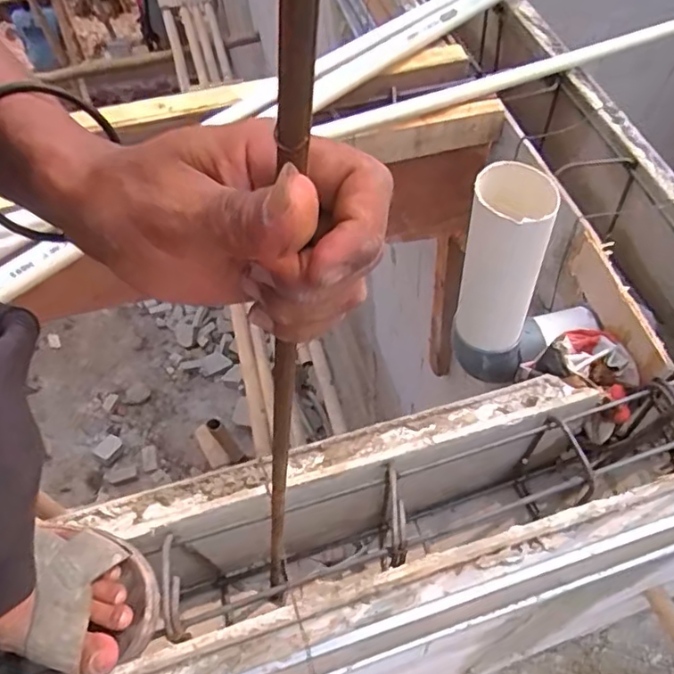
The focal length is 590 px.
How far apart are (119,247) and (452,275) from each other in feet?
3.613

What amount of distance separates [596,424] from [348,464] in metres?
0.312

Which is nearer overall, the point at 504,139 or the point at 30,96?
the point at 30,96

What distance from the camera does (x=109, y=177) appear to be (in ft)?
0.690

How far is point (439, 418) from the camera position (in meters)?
0.619

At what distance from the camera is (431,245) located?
150.5 centimetres

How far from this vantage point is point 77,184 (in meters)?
0.220

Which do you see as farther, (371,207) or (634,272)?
(634,272)

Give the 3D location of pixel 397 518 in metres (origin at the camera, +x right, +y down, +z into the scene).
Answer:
(0.058, 0.169, 0.539)

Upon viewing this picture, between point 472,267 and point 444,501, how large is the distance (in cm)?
30.1

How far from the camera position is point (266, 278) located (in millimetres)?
210

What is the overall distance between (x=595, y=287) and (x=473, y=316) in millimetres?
202

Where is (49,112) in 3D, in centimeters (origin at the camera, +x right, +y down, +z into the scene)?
(-11.1, -8.8, 25.4)

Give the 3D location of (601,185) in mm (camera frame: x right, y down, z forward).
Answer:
(389, -222, 829)

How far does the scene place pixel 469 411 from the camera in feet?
2.038

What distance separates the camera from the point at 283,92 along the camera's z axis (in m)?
0.168

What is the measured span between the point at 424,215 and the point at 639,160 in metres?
0.334

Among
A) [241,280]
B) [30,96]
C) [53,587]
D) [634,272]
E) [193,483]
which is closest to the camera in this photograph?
[241,280]

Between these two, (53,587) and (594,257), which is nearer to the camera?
(53,587)

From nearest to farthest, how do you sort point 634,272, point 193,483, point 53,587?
point 53,587 < point 193,483 < point 634,272

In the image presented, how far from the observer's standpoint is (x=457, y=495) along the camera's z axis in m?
0.719

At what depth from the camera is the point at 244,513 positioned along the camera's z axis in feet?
1.863

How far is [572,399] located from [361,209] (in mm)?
499
